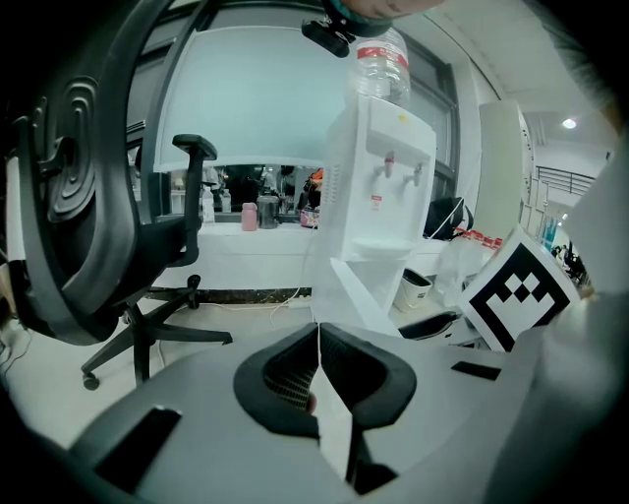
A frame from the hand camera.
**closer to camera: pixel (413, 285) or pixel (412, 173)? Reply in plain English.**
The closer one is pixel (412, 173).

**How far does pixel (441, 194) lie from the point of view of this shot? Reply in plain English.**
About 1249 mm.

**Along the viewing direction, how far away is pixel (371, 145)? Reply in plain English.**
315 mm, roughly.

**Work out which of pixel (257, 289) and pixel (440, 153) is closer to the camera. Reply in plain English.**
Pixel (257, 289) sits closer.

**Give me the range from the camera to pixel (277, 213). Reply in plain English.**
About 792 mm from the camera.

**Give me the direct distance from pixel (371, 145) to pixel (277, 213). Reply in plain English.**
They're about 596 mm apart.

